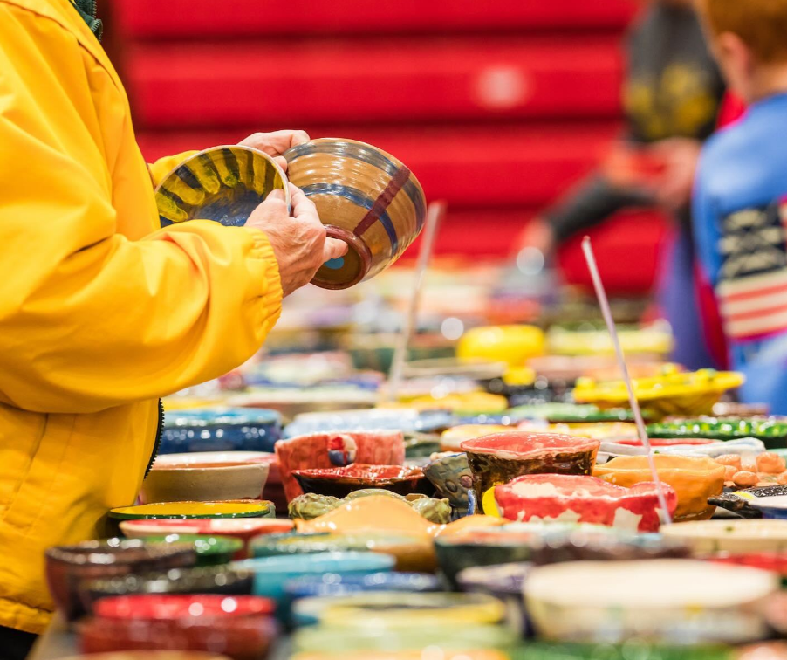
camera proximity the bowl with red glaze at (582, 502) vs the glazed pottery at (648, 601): glazed pottery
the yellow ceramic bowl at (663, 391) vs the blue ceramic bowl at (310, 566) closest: blue ceramic bowl
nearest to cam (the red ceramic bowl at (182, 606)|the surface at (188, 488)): red ceramic bowl at (182, 606)
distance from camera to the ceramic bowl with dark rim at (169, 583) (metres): 1.29
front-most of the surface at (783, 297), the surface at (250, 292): surface at (250, 292)
